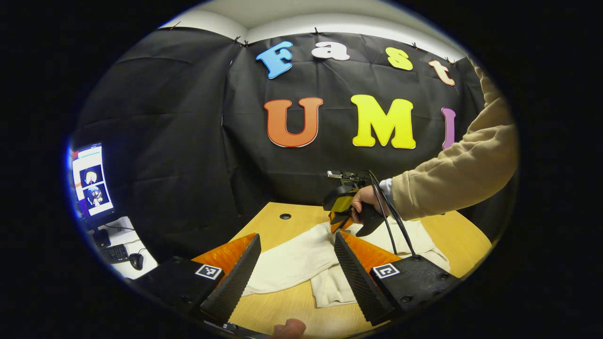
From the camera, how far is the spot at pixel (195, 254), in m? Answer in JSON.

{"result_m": 0.641}

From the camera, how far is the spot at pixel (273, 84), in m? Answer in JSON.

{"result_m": 0.675}

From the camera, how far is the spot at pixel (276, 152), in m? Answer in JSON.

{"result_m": 0.736}

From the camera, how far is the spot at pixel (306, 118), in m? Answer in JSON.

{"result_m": 0.672}

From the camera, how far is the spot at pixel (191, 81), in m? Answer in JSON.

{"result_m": 0.485}

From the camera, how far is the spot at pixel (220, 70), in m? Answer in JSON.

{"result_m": 0.598}

